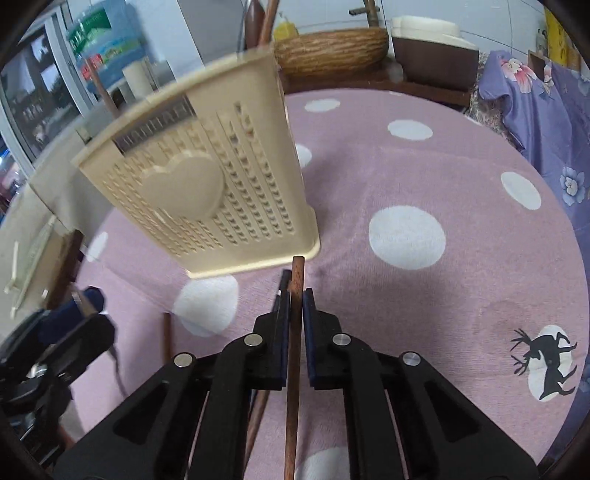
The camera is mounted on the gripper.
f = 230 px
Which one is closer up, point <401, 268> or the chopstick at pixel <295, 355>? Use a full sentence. Between point <401, 268> and the chopstick at pixel <295, 355>, the one more in the foreground is the chopstick at pixel <295, 355>.
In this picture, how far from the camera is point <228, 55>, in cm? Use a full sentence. Point <228, 55> is at a depth of 64.0 centimetres.
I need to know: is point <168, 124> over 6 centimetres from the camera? yes
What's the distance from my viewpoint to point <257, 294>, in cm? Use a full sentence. From where the picture was taken, point <257, 294> is about 17.8 centimetres away.
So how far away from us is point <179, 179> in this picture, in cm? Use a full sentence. In camera coordinates, point <179, 179> has a depth of 11.2 centimetres.
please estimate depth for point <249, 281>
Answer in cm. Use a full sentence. Point <249, 281> sits 18.7 centimetres from the camera.
